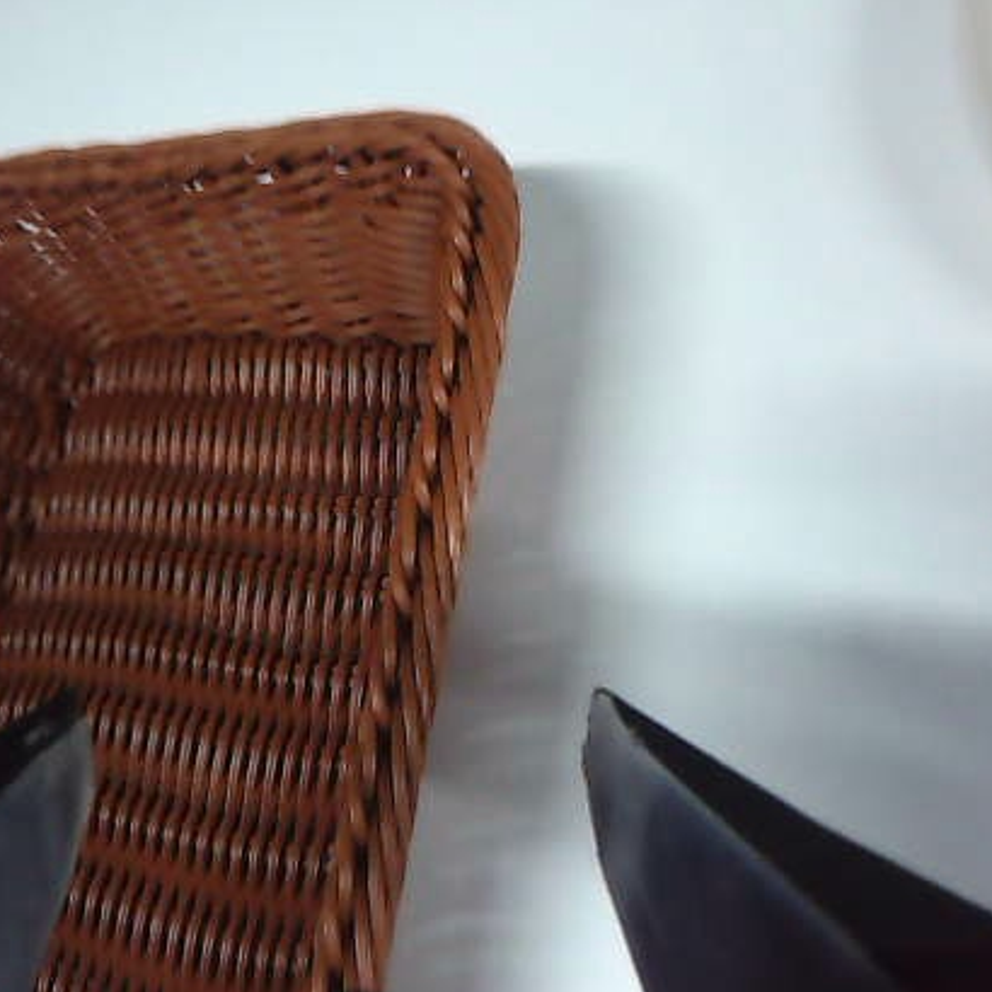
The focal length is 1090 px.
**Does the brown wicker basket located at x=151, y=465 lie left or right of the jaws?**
I'd say left.

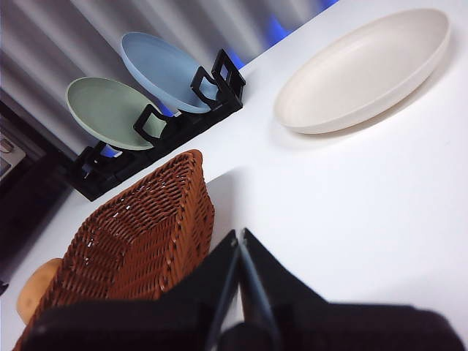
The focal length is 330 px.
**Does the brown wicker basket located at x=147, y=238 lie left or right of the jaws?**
I'd say left.

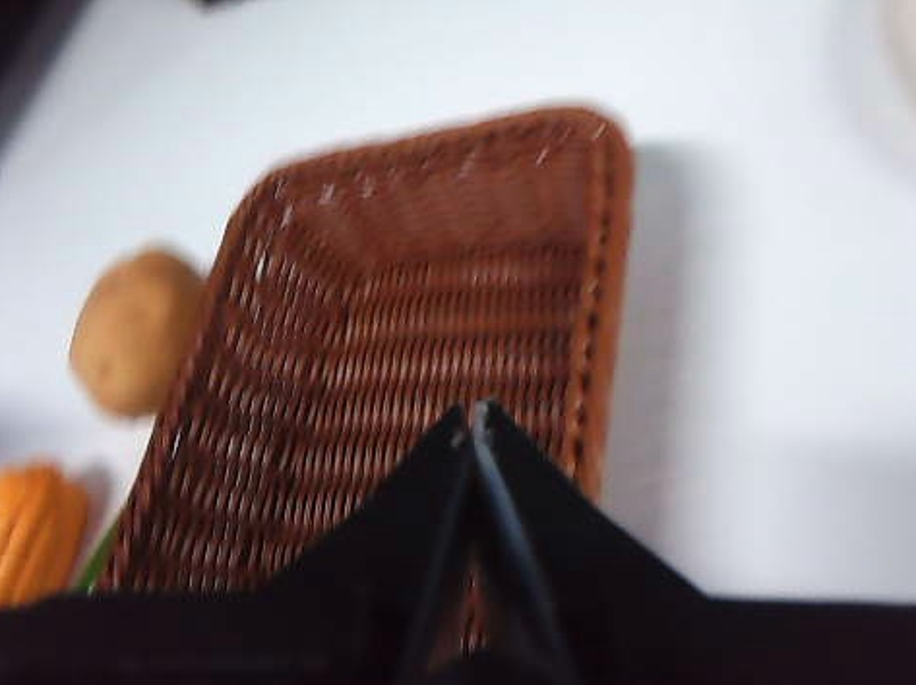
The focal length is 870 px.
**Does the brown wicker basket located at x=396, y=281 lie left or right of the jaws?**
I'd say left.

